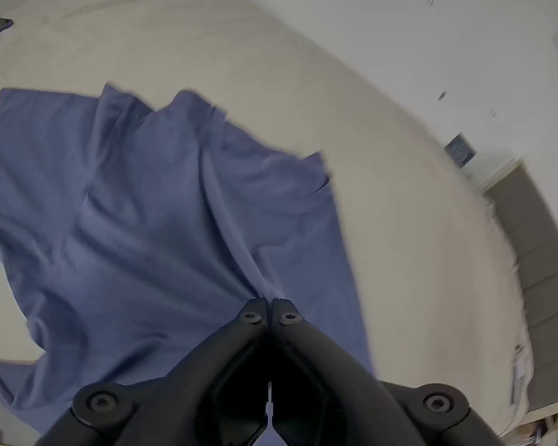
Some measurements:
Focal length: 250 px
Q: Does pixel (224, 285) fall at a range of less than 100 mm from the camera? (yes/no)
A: no
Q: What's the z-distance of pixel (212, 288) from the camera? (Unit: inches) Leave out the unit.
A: 7.3
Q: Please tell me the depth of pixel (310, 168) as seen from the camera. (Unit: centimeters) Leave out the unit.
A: 30.8
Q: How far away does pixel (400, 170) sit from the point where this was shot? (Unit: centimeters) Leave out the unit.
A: 51.3
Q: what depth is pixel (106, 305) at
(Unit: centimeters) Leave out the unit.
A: 14.2
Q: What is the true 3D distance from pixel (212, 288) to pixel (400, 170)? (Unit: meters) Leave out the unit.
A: 0.497
